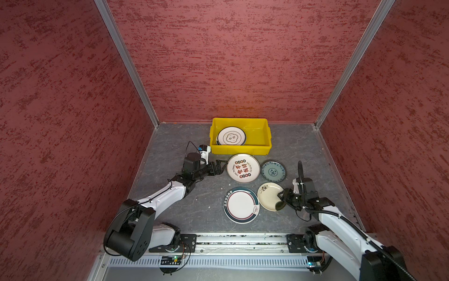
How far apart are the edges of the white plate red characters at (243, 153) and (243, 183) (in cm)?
18.5
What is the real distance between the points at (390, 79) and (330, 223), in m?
0.661
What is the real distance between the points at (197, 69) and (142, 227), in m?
0.818
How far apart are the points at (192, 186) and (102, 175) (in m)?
0.421
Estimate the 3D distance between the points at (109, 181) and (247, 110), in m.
0.894
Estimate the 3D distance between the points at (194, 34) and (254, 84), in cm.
42.0
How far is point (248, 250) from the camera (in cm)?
73.6
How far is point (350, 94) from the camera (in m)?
0.966
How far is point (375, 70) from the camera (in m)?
0.798
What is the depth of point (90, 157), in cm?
68.0
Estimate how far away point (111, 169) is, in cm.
80.4
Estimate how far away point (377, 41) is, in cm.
79.6
